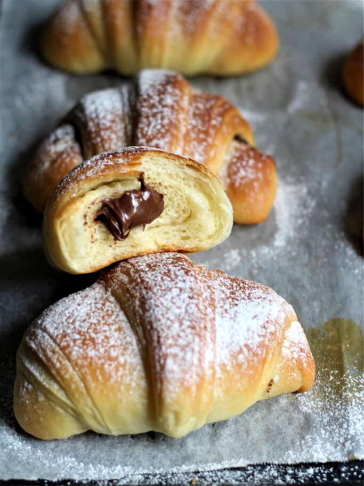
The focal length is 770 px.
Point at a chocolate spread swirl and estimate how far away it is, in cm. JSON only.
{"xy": [131, 209], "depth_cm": 32.3}
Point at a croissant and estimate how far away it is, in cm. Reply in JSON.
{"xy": [156, 353], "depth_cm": 30.2}
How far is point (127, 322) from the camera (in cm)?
31.5
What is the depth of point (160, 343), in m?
0.303
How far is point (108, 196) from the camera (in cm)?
32.8
